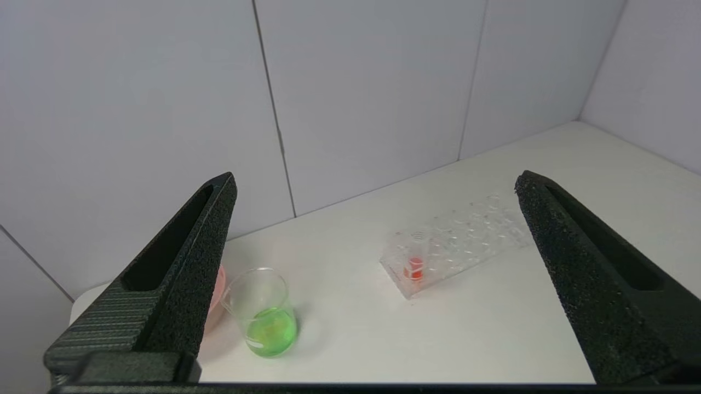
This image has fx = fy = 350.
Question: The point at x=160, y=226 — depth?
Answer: 23.2 inches

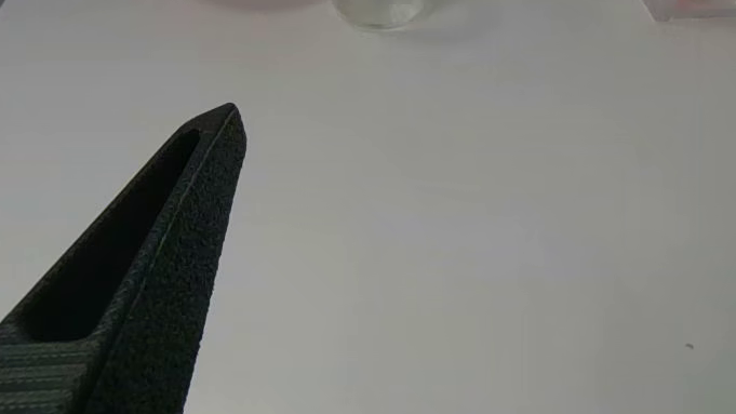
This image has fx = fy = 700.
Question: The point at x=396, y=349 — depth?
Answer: 13.2 inches

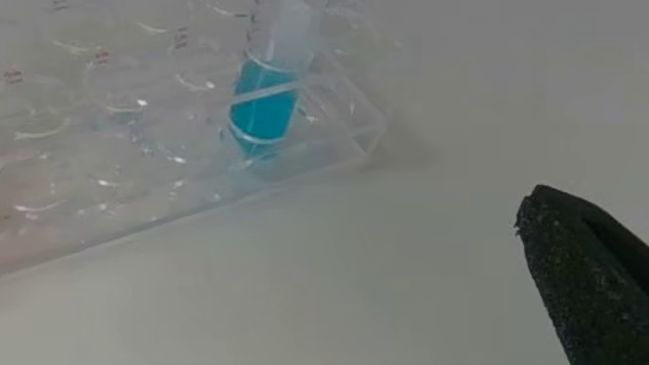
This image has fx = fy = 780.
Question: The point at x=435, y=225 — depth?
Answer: 16.3 inches

